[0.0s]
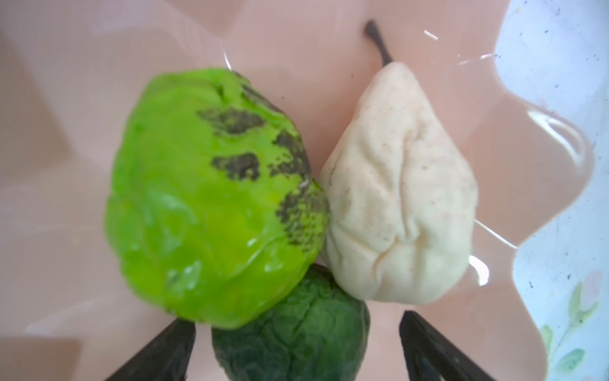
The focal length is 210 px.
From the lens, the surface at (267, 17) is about 3 inches away.
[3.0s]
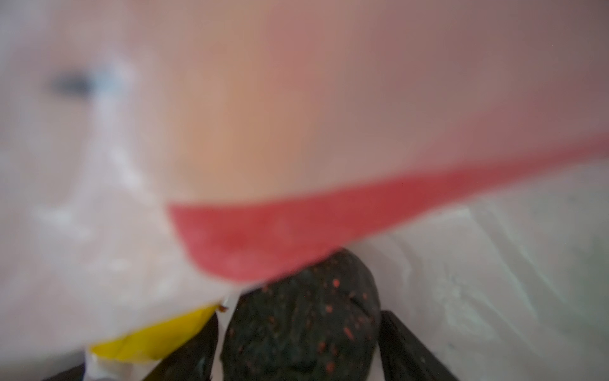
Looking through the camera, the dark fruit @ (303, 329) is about 3 inches away.
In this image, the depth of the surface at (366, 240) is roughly 4 inches.
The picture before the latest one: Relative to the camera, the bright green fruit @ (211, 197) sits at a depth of 2 inches.
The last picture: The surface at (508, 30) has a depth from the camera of 4 inches.
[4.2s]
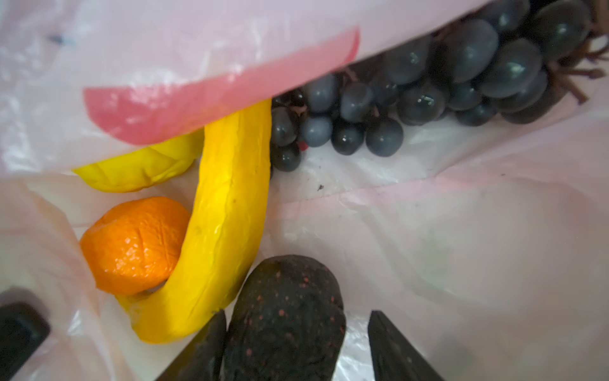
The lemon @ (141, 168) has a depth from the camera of 4 inches.
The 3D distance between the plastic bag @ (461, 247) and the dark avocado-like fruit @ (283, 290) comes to 4 inches.
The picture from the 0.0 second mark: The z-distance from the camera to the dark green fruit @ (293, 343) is 3 inches.
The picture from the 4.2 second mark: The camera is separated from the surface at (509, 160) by 5 inches.
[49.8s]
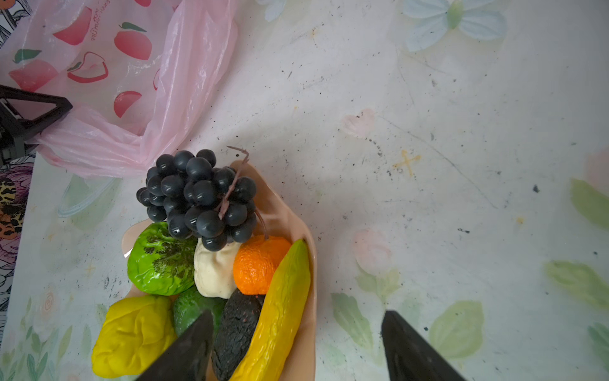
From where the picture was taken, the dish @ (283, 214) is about 8 inches away.
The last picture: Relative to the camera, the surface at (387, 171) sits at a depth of 9 inches.
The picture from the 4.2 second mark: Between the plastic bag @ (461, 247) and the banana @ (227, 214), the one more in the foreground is the banana.
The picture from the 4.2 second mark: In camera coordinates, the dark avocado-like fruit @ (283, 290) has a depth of 3 inches.
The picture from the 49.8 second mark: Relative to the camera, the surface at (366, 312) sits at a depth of 8 inches.
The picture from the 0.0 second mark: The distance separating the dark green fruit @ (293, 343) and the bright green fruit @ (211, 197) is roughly 2 inches.
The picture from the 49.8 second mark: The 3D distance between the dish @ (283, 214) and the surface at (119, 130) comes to 12 inches.
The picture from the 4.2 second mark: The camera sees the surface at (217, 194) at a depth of 3 inches.
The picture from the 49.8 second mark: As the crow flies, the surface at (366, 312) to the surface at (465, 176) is 6 inches.
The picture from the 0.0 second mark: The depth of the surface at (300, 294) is 3 inches.
